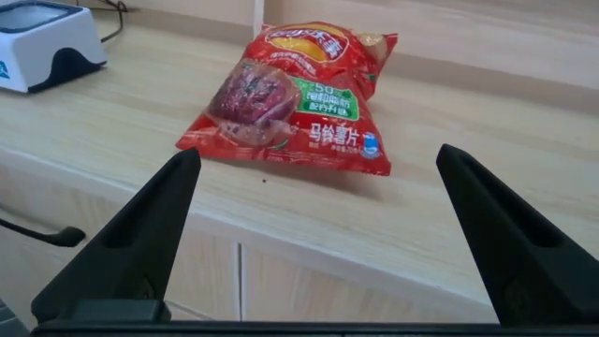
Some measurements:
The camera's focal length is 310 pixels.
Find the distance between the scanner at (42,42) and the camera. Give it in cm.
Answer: 32.2 cm
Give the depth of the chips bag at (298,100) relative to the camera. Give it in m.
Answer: 0.238 m
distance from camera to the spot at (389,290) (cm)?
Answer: 19.7 cm
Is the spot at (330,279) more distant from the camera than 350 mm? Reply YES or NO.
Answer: NO
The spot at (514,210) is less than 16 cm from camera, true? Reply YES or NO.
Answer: YES
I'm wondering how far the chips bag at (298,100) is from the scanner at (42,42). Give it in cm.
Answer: 29.4 cm
